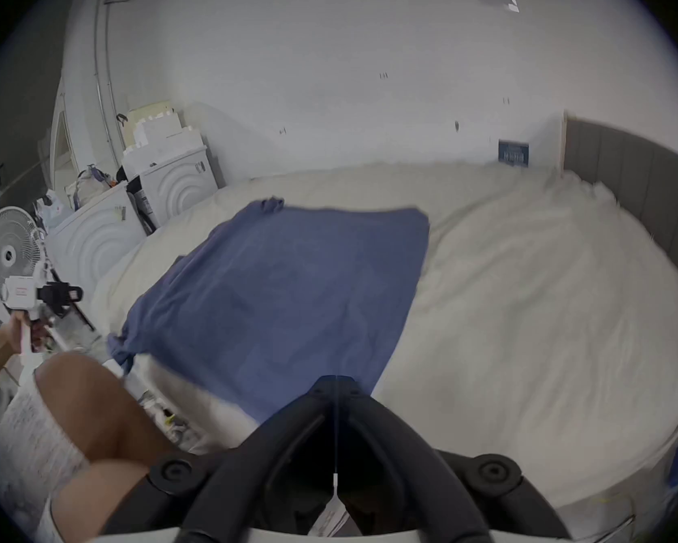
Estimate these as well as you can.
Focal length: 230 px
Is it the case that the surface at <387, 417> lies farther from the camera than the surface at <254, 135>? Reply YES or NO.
NO

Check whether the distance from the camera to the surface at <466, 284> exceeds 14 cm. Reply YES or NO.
YES

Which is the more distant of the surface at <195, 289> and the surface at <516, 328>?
That would be the surface at <195, 289>.

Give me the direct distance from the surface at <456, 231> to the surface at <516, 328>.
It comes to 23.5 cm.

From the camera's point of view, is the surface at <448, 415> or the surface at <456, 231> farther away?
The surface at <456, 231> is the farther one.

